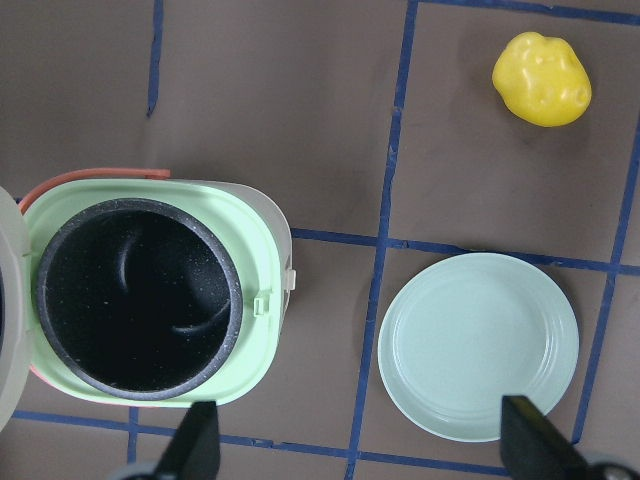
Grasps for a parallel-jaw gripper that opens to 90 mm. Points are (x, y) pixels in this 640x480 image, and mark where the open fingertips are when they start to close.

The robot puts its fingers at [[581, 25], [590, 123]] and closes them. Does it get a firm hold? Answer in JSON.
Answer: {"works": false, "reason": "slips"}

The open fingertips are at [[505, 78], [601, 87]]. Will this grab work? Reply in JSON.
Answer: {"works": false, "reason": "finger_hits_object"}

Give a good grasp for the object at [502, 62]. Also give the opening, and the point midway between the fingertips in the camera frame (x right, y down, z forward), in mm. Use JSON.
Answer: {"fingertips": [[533, 132], [543, 34]], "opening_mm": 90, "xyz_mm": [200, -143, 433]}

